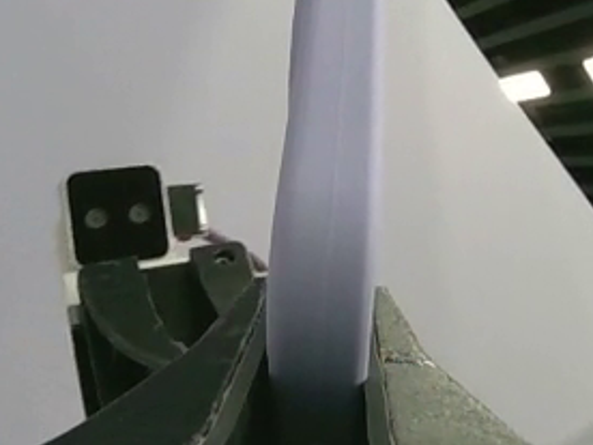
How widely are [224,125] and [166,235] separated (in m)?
0.55

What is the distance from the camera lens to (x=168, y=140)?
870 millimetres

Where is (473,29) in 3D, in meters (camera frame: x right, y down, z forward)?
(0.713, -0.776, 3.340)

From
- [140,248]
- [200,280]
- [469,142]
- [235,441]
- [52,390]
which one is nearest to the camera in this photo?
[235,441]

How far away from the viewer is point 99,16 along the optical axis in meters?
0.85

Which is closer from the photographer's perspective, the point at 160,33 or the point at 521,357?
the point at 160,33

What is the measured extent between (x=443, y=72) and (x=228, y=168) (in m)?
0.27

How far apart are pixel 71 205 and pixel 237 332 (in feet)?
0.80

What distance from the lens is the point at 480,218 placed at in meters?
0.96

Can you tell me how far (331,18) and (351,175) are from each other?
0.076ft

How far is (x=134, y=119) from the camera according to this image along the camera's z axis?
2.823ft

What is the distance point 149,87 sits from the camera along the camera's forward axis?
0.86 metres

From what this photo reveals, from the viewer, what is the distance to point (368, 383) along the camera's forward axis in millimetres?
98

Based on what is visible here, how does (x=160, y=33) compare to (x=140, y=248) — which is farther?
(x=160, y=33)

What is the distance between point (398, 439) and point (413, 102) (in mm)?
887

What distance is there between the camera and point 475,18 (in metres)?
3.27

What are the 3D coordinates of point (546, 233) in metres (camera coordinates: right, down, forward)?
(0.293, 0.012, 0.973)

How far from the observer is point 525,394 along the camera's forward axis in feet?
3.15

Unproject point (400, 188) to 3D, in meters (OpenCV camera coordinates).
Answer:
(0.117, -0.038, 0.938)

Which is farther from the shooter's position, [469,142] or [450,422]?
[469,142]

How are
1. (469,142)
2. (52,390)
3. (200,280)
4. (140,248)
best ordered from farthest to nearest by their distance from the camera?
(469,142) > (52,390) > (140,248) > (200,280)

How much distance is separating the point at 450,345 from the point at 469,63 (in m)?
0.32

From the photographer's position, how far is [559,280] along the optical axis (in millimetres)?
973
